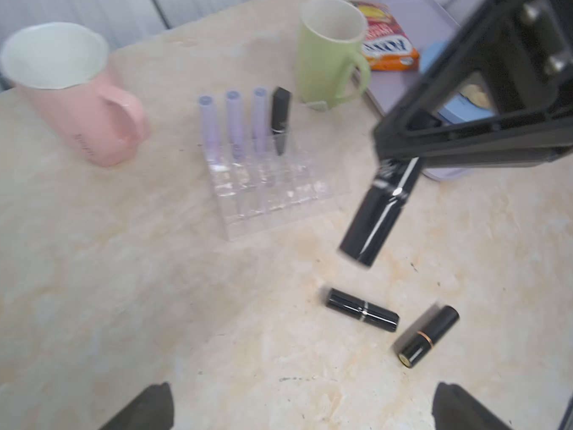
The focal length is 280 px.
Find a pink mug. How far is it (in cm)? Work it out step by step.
Position in the image: (77, 94)
Endpoints: (43, 120), (110, 61)
Apparent size = √((110 − 43)² + (120 − 61)²) = 89 px
True size ≈ 7.6 cm
Depth = focal length × true size ÷ apparent size = 280 × 7.6 ÷ 89 = 23.9 cm
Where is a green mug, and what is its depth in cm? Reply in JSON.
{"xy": [326, 56], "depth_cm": 33.7}
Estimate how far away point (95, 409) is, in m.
0.237
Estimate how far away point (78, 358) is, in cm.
24.9
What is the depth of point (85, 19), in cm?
38.8
